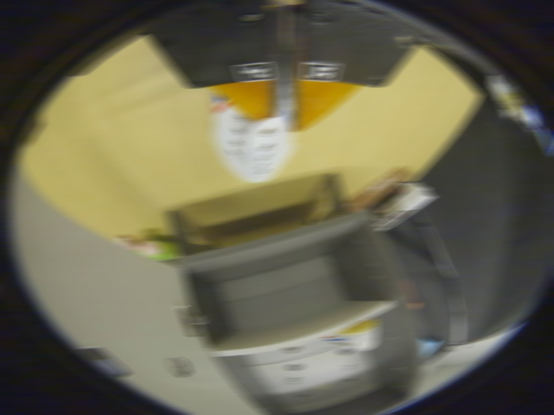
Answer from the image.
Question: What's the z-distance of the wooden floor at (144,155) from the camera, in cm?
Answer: 17.0

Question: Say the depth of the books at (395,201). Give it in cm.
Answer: 39.3

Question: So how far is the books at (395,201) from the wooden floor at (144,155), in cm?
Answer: 49.5

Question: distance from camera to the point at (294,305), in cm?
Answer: 42.7

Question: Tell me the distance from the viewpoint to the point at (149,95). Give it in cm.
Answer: 10.9

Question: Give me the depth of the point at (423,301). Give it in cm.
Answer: 59.0

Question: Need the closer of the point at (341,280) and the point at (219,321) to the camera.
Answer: point at (219,321)

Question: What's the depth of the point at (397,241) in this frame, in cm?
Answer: 72.9

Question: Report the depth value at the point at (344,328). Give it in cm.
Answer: 22.4

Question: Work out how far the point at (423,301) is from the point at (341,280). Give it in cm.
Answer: 64.1

